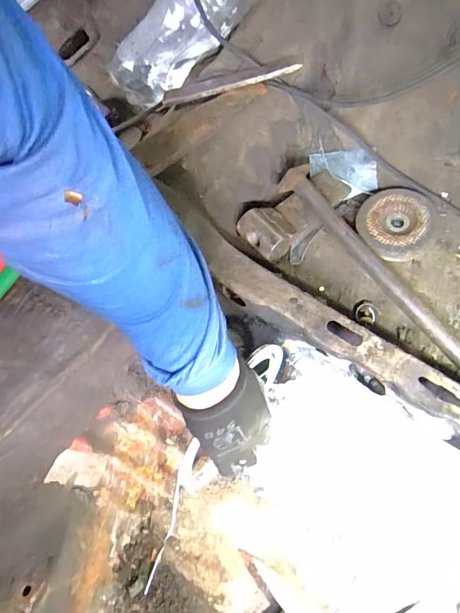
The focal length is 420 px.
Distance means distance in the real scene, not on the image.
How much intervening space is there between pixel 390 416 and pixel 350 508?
0.120 m

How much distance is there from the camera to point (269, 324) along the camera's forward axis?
1.760 feet

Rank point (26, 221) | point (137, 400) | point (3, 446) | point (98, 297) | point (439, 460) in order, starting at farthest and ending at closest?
point (137, 400) → point (439, 460) → point (3, 446) → point (98, 297) → point (26, 221)

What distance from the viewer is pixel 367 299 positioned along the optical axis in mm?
511

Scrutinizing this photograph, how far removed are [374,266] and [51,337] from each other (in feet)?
1.212

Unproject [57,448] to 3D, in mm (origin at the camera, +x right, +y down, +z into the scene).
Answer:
(-186, 154, 459)

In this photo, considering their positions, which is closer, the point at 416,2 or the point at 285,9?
the point at 416,2

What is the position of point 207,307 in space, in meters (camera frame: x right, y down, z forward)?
(-0.018, 0.000, 0.350)

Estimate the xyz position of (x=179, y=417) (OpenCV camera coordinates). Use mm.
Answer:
(-66, 144, 552)

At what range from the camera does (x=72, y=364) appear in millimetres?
441

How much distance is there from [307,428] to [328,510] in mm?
96

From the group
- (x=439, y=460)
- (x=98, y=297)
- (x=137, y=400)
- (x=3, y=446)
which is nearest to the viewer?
(x=98, y=297)

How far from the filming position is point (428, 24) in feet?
1.648

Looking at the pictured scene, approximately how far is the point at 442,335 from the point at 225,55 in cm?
44.3

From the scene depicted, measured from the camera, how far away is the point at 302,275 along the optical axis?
53.2 cm

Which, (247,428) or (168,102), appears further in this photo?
(168,102)

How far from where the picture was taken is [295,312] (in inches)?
18.20

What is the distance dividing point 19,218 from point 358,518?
0.485 meters

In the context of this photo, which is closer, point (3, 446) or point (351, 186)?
point (3, 446)

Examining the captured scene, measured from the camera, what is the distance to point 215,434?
0.436 metres

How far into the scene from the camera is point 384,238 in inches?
19.92

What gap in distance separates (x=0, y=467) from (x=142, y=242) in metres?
0.294

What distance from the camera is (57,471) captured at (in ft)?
1.569
